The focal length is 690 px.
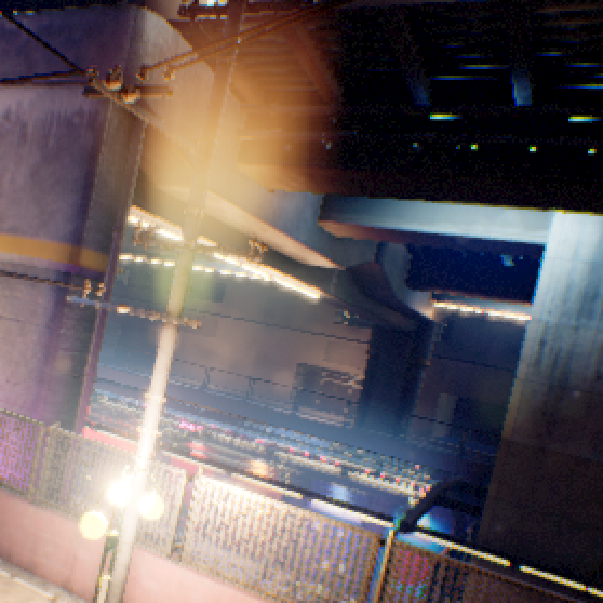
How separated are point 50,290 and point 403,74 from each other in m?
7.29

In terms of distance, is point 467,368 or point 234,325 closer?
point 467,368

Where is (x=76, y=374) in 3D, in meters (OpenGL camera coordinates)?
(-4.22, -1.38, -12.39)

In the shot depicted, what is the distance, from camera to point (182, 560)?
8.50 m

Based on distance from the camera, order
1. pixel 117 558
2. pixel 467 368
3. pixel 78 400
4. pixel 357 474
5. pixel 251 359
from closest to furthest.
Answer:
pixel 117 558
pixel 78 400
pixel 357 474
pixel 467 368
pixel 251 359

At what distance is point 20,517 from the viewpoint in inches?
375

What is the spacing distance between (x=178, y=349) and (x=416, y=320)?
24.7 meters

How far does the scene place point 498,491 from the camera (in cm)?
1807

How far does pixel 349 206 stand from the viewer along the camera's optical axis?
2052 centimetres

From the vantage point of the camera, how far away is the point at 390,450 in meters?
31.0

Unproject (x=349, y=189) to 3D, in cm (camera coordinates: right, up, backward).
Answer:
(92, 242, -1631)

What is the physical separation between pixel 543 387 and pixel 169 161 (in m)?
10.5

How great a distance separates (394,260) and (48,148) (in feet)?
61.2

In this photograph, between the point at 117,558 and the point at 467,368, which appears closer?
the point at 117,558

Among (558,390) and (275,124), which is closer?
(275,124)

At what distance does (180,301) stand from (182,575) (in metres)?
3.54

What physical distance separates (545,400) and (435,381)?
34.0 m

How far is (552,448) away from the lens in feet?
58.6

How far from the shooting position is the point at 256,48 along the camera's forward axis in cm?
1383

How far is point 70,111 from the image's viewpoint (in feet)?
40.1

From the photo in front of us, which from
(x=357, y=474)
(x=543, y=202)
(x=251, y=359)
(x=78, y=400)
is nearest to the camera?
(x=78, y=400)

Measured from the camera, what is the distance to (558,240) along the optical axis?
730 inches

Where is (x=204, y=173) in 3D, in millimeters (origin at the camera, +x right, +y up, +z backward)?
(-1208, 1504, -8430)
